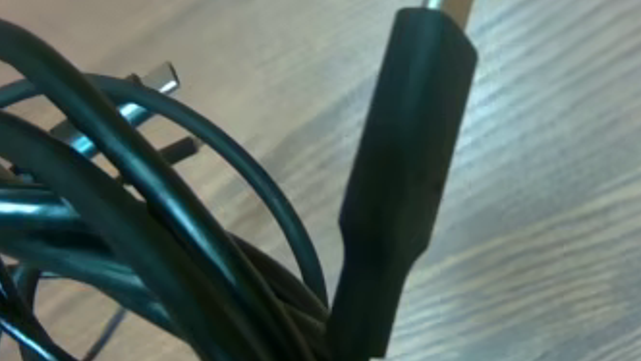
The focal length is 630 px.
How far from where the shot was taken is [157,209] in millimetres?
88

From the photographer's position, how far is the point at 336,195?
0.388 m

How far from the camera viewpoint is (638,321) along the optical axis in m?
0.343

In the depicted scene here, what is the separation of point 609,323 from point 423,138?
1.041 ft

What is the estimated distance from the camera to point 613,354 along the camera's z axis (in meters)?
0.346

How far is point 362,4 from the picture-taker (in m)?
0.386

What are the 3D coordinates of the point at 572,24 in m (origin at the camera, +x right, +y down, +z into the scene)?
(0.147, -0.091, 0.355)

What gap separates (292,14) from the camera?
39.8 cm

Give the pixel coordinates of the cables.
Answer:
(51,246)

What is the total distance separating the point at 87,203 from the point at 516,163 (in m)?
0.313

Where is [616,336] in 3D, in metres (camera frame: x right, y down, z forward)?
(0.172, 0.091, 0.345)

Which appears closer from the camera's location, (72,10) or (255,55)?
(255,55)

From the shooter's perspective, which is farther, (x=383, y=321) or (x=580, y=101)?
(x=580, y=101)

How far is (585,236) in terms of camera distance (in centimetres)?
35.1

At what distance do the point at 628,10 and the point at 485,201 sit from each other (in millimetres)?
136

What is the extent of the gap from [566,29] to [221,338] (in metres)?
0.335

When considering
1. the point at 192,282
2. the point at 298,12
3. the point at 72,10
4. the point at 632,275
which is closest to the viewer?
the point at 192,282

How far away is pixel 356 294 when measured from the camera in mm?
88
